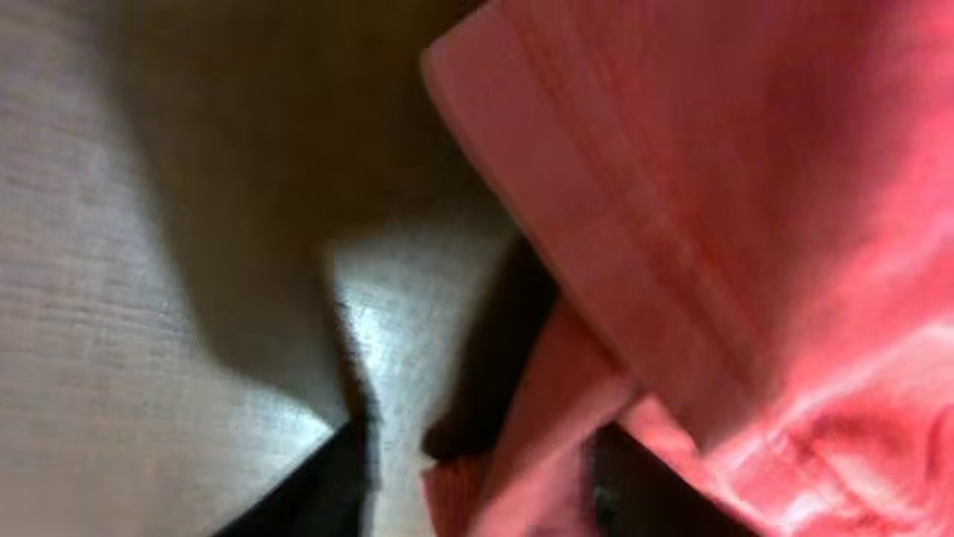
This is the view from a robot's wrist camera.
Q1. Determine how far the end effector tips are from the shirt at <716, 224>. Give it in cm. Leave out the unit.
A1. 5.9

